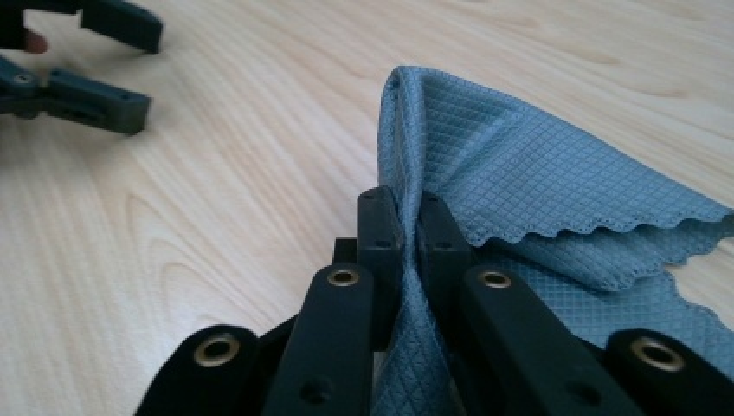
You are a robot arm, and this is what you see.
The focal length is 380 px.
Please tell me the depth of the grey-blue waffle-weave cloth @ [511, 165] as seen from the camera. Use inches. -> About 4.8 inches.
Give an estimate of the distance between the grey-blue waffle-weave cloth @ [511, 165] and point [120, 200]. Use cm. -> About 17.2 centimeters apart.
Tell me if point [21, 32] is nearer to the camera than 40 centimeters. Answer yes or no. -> Yes.
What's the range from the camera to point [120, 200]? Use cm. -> Somewhere near 17.6 centimeters.
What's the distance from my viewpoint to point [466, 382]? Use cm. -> It's roughly 6.7 centimeters from the lens.
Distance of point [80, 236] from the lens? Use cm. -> Roughly 16.7 centimeters from the viewpoint.
